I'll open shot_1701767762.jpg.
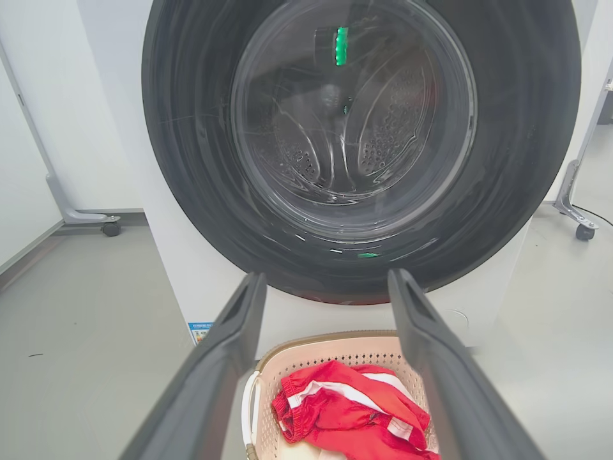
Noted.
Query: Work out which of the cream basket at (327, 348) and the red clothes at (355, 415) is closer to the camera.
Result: red clothes
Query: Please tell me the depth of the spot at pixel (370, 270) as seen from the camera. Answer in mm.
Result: 431
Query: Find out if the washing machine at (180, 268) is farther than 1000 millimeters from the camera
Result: nope
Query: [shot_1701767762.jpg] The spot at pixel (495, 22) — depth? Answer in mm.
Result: 300
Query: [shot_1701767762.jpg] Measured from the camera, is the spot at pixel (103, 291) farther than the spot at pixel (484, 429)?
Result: yep
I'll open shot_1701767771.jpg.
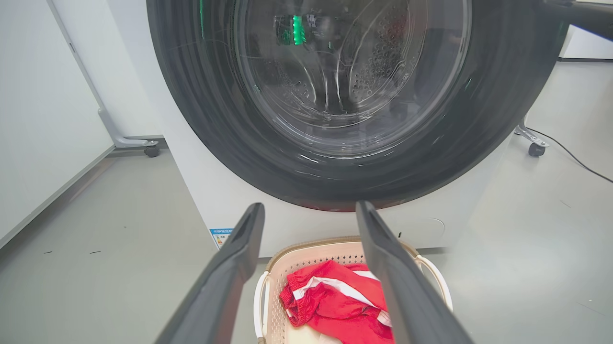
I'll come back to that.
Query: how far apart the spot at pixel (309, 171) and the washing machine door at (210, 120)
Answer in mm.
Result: 160
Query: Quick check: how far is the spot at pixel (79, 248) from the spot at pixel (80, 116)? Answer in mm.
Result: 544
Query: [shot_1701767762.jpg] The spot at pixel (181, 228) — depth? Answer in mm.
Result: 452
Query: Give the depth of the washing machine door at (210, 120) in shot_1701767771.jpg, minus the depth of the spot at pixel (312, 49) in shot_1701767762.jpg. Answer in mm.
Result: -56
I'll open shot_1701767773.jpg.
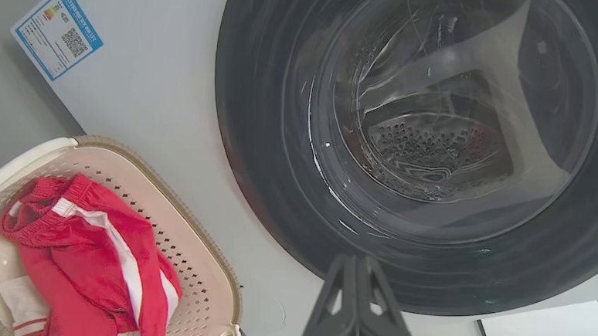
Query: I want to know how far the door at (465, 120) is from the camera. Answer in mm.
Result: 401
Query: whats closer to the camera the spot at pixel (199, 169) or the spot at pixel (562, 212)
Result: spot at pixel (562, 212)
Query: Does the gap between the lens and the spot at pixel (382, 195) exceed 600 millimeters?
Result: nope
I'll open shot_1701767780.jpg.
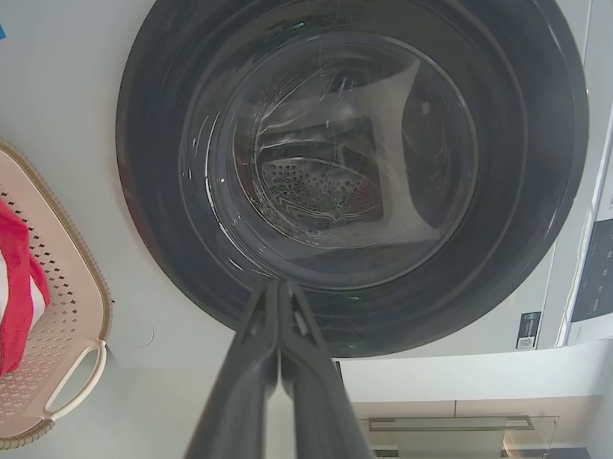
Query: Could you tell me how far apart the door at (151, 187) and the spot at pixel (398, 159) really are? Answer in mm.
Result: 267
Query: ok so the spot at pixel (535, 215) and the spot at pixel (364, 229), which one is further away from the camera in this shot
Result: spot at pixel (364, 229)
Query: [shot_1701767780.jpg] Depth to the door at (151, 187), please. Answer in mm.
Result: 363
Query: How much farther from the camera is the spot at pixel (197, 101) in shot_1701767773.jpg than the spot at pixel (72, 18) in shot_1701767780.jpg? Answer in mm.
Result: 99
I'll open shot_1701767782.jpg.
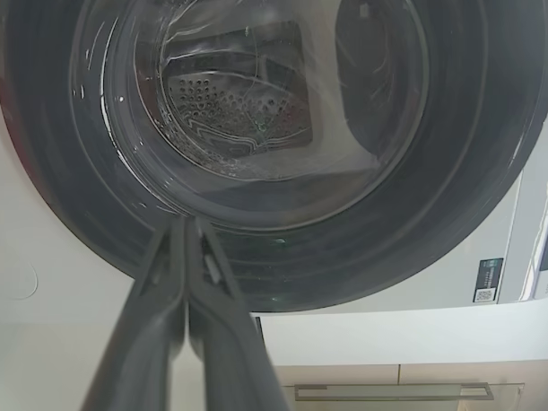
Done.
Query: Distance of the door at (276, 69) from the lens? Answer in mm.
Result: 418
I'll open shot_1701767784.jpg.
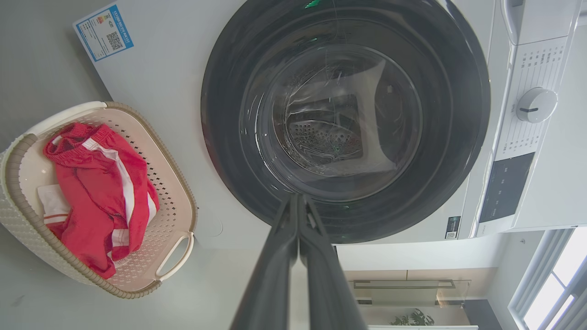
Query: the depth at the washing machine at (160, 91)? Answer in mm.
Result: 371
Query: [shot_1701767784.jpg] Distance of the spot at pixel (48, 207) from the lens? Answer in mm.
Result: 301
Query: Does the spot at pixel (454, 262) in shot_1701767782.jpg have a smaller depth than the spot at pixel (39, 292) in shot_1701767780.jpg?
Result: nope
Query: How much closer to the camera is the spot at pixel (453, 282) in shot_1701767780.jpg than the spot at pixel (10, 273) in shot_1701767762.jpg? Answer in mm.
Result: 540
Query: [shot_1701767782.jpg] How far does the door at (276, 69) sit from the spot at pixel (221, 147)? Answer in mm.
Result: 97
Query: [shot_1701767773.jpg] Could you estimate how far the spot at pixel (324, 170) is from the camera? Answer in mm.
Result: 449
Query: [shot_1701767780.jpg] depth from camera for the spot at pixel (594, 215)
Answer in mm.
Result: 385
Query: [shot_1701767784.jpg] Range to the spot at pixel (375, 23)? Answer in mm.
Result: 293
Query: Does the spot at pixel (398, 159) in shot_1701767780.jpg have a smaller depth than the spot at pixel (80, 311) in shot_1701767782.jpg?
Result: yep
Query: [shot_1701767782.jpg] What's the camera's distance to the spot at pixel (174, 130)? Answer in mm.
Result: 441
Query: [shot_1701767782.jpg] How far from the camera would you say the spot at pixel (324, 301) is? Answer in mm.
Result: 457
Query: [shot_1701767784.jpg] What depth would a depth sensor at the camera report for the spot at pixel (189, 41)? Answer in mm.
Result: 332
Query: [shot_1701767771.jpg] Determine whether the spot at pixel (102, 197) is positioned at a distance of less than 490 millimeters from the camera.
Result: nope
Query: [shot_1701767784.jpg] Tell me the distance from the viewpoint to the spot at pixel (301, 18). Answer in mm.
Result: 300
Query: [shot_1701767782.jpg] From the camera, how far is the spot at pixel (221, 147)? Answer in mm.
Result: 454
